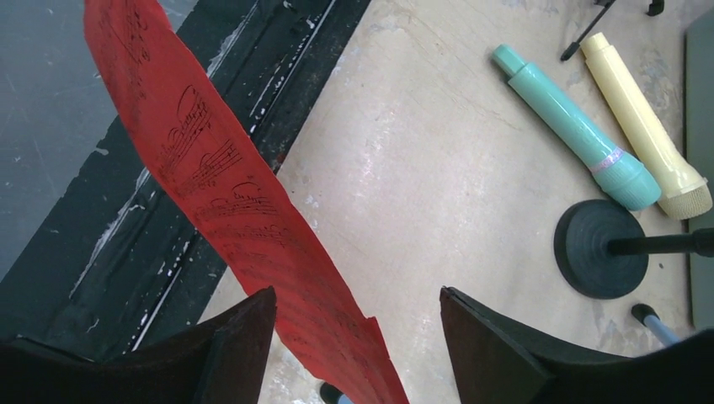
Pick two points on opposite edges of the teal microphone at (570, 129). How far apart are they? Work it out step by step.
Real size ≈ 23.2 cm
Opposite edges: (492, 57), (652, 204)
Size in pixels = √((652 − 492)² + (204 − 57)²) = 217 px
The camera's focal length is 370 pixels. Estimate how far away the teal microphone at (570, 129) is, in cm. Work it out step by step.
Depth = focal length × real size ÷ size in pixels = 370 × 23.2 ÷ 217 = 39.6 cm
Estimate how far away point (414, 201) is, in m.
0.376
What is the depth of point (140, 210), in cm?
32.2
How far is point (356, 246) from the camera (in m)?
0.358
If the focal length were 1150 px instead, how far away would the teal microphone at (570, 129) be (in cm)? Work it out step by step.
Depth = focal length × real size ÷ size in pixels = 1150 × 23.2 ÷ 217 = 122.9 cm
